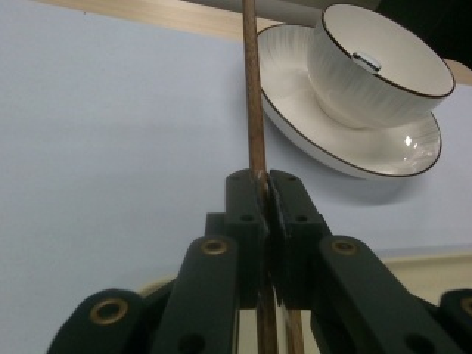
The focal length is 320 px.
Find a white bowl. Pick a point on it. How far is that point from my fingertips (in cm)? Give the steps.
Where the fingertips would meet: at (257, 198), depth ≈ 11.4 cm
White bowl: at (394, 99), depth ≈ 21.5 cm
Ahead = object depth - fingertip depth = 21.5 - 11.4 = 10.1 cm
Right of the fingertips ≈ 10.1 cm
Down from the fingertips ≈ -6.0 cm
Distance = √(ahead² + right² + down²) = √(10.1² + 10.1² + (-6.0)²) = 15.5 cm
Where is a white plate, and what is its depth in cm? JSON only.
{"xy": [394, 152], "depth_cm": 26.8}
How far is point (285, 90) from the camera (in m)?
0.28
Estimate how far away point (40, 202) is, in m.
0.16
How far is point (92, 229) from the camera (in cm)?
16.5
